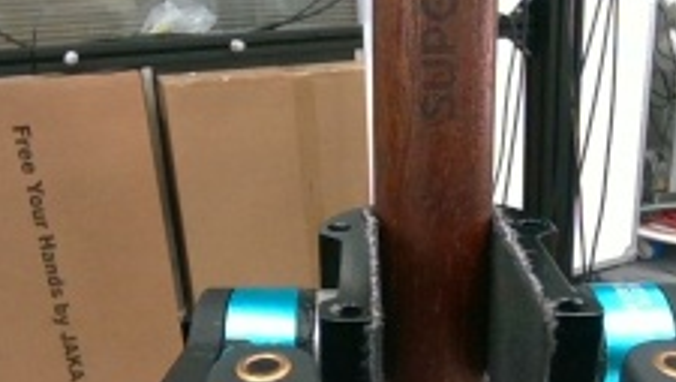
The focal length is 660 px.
Is the spot at (34, 49) set back farther from the camera than the spot at (563, 200)? Yes or no?
No
Depth of the spot at (118, 320) from the viewer (metres)?
1.84 m
What's the camera depth reading for the spot at (223, 49) (metres)?
1.09 m
How far into the scene is the spot at (82, 263), counting from the camera (metres)?
1.76 m
how far is the spot at (563, 200) from the spot at (82, 263) in real life
Measure in metres.
1.25 m
What depth would a depth sensor at the camera report for the spot at (659, 85) (metres)?
2.79 m
how far away is the spot at (310, 151) from the camera in this shot
Measure in metres.
1.92 m
